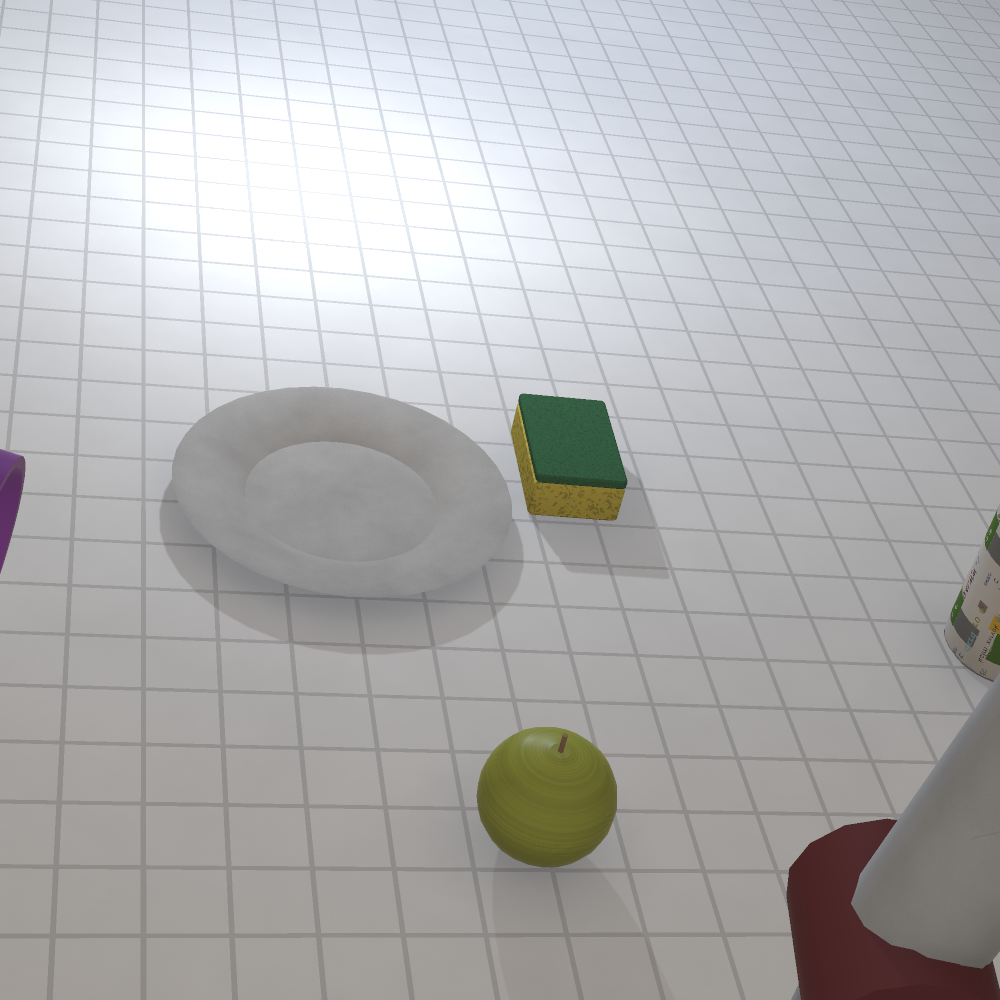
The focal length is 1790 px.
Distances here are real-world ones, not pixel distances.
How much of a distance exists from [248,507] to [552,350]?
293mm

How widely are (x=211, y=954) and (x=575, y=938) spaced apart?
0.546 feet

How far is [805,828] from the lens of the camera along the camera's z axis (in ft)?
2.978

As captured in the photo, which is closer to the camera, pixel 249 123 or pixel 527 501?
pixel 527 501

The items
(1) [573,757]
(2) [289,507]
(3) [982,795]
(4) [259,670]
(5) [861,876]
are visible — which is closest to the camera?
(3) [982,795]

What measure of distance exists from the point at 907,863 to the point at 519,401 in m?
0.581

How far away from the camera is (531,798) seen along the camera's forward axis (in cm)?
81.6

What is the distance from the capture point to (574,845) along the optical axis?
0.823 meters

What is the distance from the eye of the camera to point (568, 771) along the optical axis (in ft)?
2.697

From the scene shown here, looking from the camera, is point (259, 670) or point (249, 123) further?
point (249, 123)

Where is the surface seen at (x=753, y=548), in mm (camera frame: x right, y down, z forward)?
(154, 29, 1089)

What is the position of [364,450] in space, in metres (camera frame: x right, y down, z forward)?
(-0.082, -0.030, 1.085)

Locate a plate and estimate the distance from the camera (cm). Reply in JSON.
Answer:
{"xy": [341, 492], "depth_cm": 104.8}

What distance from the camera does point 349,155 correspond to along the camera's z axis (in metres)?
1.397

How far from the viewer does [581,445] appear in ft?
3.562

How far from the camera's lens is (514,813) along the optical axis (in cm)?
81.9

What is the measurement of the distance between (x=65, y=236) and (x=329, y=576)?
0.390 m

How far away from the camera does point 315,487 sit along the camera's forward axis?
104.7 centimetres
